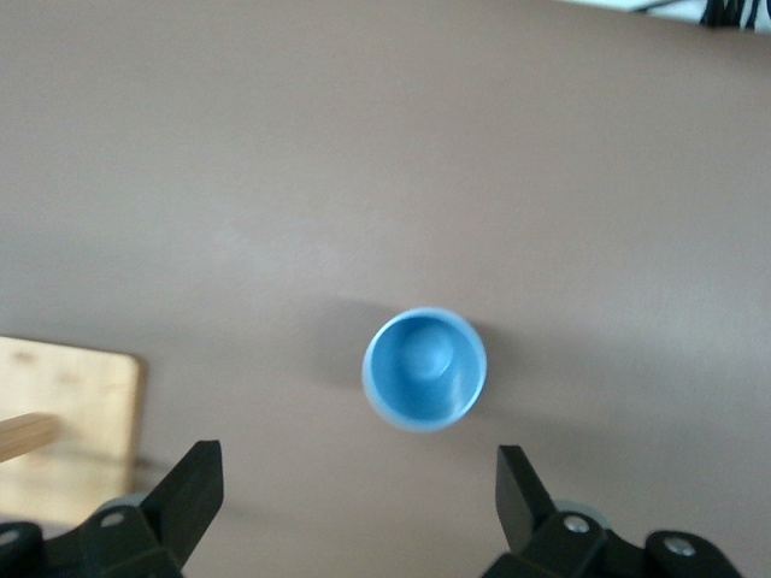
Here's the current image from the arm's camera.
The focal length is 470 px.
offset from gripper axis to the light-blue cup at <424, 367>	right 1.6 in, down 0.9 in
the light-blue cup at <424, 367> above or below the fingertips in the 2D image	above
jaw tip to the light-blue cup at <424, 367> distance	9.8 in
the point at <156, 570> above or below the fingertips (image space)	below
